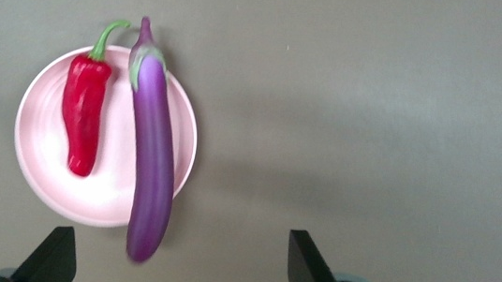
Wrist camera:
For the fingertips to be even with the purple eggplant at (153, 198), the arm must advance 18.9 cm.
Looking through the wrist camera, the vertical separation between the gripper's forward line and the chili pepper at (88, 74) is 8.4 cm up.
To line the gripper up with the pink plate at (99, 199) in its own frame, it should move 11.2 cm to the left and 5.9 cm down.
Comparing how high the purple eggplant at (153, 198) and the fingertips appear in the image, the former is higher.
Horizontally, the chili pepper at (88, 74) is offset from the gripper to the left.
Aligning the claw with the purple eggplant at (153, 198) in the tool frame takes 4.1 cm to the left and 3.7 cm down.
